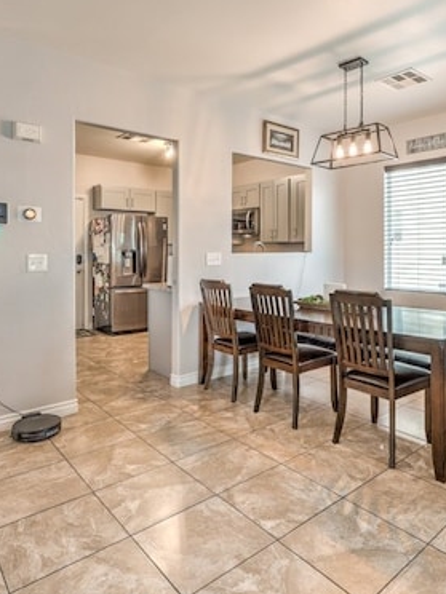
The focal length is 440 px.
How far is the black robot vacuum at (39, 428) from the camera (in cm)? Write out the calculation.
Endpoints: (10, 429), (62, 426)
True size ≈ 33.1 cm
Size in the image = √((62 − 10)² + (429 − 426)²) = 52 px
Distance from the camera = focal length × true size ÷ size in the image = 440 × 33.1 ÷ 52 = 280.1 cm
